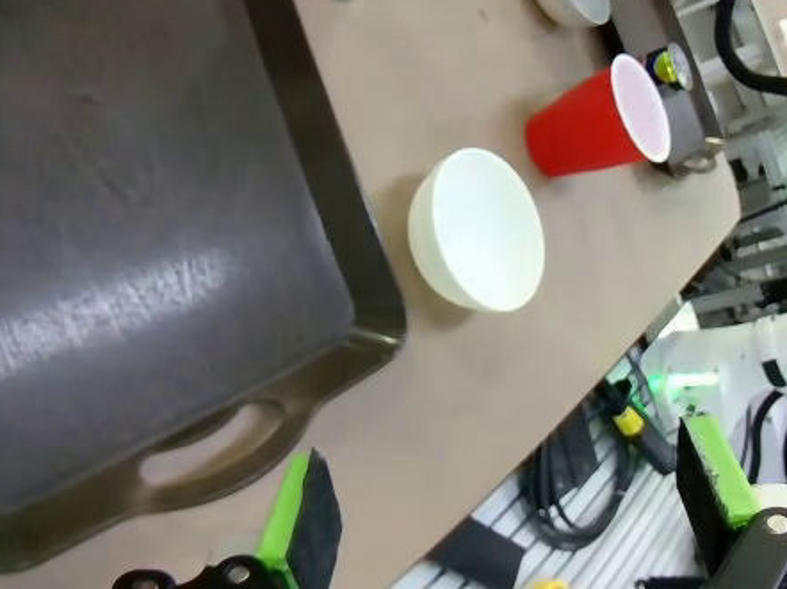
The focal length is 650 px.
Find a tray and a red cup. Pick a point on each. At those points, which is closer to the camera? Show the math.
Tray: pixel (146, 257), depth ≈ 29.0 cm
Red cup: pixel (606, 123), depth ≈ 52.4 cm
Compare the depths: 29.0 < 52.4
Closer to the camera: tray
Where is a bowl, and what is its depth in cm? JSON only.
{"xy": [474, 221], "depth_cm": 43.4}
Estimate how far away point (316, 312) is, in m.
0.36
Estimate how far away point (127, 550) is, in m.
0.24
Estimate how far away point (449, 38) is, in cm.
54.3
